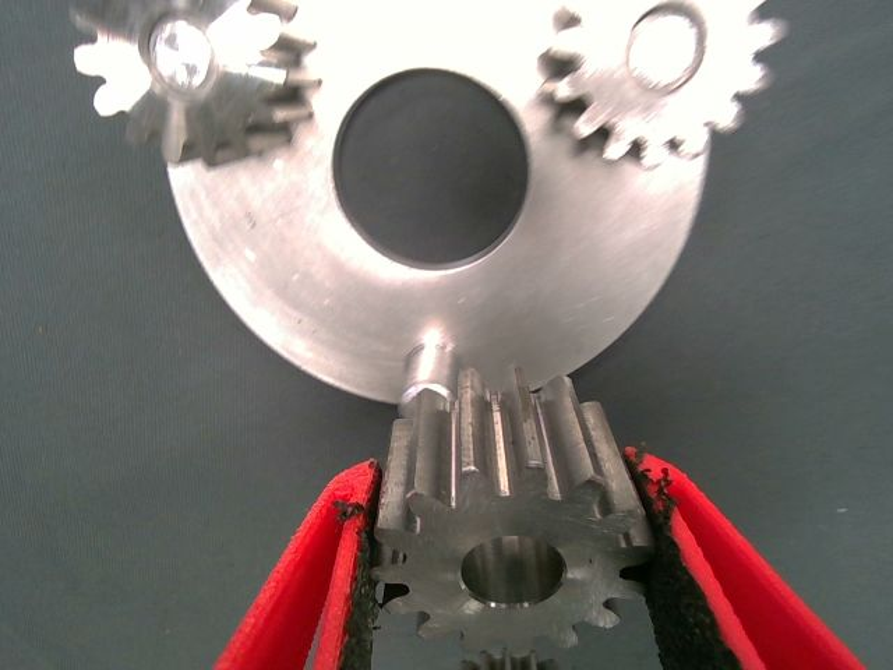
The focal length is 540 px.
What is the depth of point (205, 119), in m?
0.109
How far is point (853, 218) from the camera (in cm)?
15.1
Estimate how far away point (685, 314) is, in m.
0.162
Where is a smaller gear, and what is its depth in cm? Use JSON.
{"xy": [205, 76], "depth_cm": 10.6}
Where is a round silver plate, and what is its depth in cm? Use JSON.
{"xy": [593, 244], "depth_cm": 14.5}
